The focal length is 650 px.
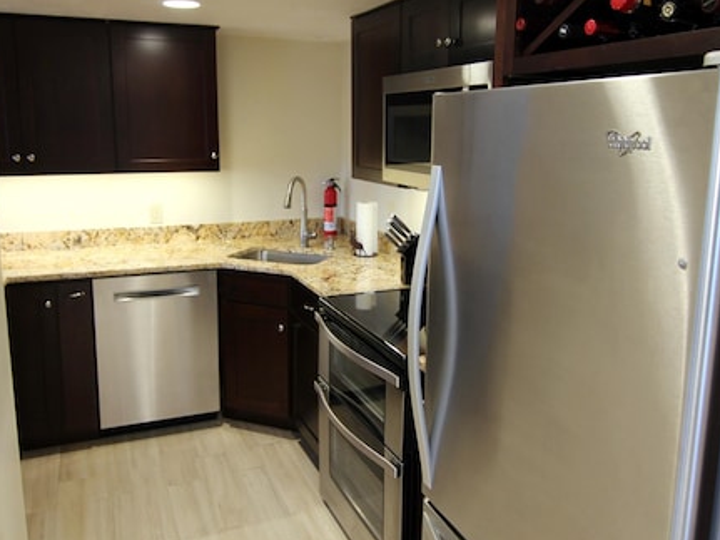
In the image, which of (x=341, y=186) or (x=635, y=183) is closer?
(x=635, y=183)

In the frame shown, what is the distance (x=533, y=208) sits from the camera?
1214 millimetres

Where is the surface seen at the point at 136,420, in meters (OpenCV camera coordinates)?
(-1.18, 0.79, 3.45)

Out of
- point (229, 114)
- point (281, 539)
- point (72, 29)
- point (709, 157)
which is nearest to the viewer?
point (709, 157)

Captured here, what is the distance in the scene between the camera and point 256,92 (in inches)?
155

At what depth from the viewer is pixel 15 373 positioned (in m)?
3.17

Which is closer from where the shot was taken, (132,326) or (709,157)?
(709,157)

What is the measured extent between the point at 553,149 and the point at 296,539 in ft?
6.83

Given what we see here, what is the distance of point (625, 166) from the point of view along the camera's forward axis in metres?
1.01

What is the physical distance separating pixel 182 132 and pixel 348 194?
1140mm

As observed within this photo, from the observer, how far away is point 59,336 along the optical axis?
3216 mm

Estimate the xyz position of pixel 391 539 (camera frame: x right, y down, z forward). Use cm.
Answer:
(11, 89, 220)

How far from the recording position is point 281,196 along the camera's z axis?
4.12m

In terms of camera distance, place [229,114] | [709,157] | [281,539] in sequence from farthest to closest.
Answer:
[229,114]
[281,539]
[709,157]

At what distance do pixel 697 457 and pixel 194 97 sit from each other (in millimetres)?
3156

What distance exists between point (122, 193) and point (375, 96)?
5.55 feet

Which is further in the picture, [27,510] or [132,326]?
[132,326]

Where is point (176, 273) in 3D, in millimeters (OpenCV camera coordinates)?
(-947, 15, 3340)

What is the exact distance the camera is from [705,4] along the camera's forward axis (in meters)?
1.16

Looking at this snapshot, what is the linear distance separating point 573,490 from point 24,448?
3.01 meters

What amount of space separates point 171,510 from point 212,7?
2.25 metres

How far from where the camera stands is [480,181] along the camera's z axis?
1368mm

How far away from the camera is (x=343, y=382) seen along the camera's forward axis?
259 centimetres
